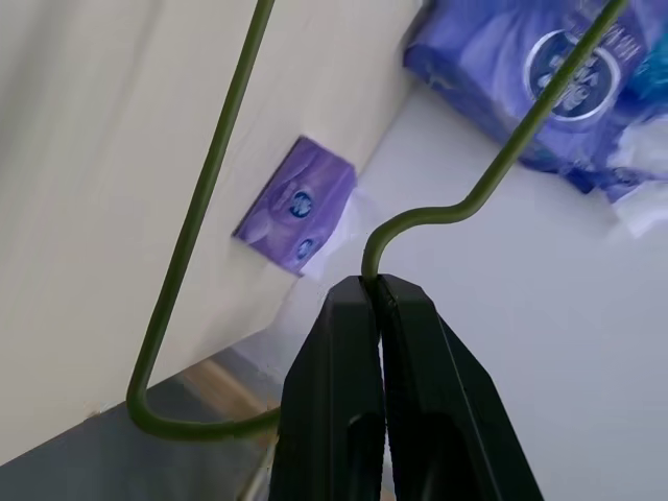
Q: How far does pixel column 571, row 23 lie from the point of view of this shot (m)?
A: 0.472 m from the camera.
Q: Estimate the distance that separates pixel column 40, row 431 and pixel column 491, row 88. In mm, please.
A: Straight line: 533 mm.
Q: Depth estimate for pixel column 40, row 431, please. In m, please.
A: Pixel column 40, row 431 sits about 0.284 m away.
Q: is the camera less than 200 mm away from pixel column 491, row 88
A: nope
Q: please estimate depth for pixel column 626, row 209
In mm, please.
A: About 549 mm from the camera.
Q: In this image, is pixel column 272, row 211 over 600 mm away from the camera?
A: nope
